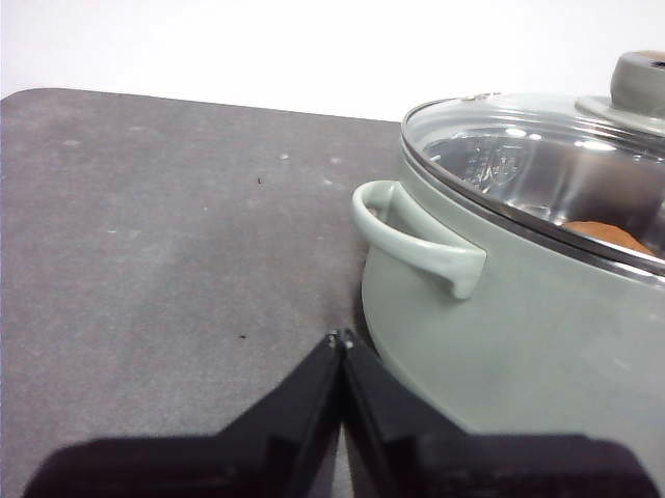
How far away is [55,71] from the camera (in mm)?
699

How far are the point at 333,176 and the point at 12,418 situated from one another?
393 millimetres

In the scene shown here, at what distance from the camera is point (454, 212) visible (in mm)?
206

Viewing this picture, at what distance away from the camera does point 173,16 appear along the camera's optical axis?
0.681m

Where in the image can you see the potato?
[612, 234]

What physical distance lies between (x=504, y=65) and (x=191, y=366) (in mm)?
701

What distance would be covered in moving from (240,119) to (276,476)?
68.4 centimetres

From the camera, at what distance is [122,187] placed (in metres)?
0.472

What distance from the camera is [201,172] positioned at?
1.719 ft

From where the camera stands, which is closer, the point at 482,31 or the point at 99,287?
the point at 99,287

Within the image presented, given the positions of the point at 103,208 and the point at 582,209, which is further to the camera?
the point at 103,208

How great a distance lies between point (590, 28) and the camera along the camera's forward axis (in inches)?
29.29

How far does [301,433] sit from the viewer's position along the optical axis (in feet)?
0.260

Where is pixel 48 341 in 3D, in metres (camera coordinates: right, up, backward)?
(-0.179, -0.057, -0.291)

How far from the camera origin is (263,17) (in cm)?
69.5

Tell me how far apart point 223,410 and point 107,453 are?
0.746 feet

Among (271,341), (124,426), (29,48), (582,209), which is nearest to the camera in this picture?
(124,426)

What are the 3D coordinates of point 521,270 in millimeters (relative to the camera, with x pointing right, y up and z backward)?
(73, -8, -192)
